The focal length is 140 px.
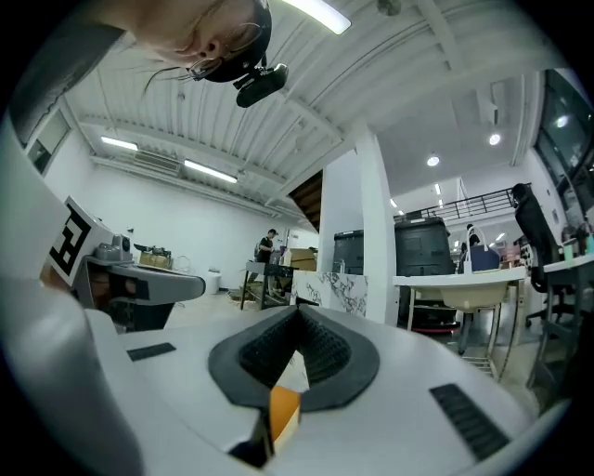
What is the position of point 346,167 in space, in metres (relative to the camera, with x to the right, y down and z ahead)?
(1.012, -1.454, 2.736)

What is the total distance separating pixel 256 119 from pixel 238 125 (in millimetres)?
357

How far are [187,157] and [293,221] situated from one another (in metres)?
3.77

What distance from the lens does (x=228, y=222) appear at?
147.12 inches

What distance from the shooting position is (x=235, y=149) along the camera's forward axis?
2350mm

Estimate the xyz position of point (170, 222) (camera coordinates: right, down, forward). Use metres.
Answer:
(-3.297, -0.324, 2.779)

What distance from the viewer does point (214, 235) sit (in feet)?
11.33

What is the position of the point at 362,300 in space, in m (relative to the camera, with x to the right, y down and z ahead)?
(0.488, 0.508, 0.969)

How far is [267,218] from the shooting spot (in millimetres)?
4518

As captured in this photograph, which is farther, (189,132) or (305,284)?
(189,132)

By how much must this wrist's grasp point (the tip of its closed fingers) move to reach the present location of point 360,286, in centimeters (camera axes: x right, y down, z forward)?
(47.3, 34.0, 87.0)

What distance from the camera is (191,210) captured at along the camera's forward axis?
315.3 centimetres

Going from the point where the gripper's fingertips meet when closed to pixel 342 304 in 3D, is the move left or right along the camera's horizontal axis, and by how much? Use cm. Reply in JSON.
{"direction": "right", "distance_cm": 28.4}

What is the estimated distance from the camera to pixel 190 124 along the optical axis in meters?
1.67

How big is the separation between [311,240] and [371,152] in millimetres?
4326

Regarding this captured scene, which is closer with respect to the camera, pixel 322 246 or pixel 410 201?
pixel 322 246

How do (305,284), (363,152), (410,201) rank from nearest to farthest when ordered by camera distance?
(305,284)
(363,152)
(410,201)

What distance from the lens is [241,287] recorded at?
3.54 m

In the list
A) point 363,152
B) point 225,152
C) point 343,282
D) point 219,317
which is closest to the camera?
point 343,282

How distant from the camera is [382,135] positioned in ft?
11.20

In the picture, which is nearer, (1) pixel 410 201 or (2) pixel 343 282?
(2) pixel 343 282

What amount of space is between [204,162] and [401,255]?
12.998ft

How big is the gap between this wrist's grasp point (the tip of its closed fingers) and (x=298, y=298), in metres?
1.02

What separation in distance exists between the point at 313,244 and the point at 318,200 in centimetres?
247.9

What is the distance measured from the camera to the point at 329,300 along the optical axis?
782mm

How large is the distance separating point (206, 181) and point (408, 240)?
4653mm

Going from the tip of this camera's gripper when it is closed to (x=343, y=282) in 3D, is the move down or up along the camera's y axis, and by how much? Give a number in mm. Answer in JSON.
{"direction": "down", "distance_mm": 258}
